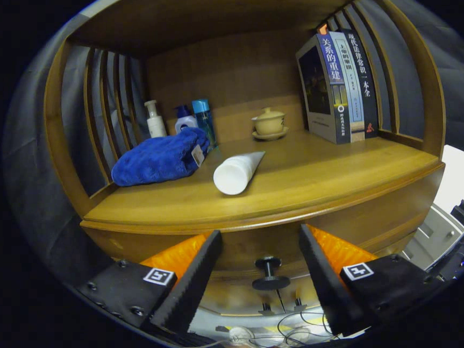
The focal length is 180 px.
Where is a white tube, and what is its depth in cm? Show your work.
Position in the image: (237, 172)
Opposite edges: (224, 160), (252, 178)
Span in the image = sqrt((252 - 224)^2 + (178 - 160)^2) = 33 px
True span: about 3.7 cm
Distance from the camera = focal length * true span / span in the image = 180 * 3.7 / 33 = 20.2 cm
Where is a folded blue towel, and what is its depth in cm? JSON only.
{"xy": [161, 158], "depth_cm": 24.8}
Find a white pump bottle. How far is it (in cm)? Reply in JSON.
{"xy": [155, 119], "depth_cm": 41.0}
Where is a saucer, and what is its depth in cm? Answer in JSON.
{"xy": [270, 136], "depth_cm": 40.1}
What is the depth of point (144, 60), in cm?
37.8
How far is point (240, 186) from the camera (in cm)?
18.6
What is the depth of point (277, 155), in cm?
30.7
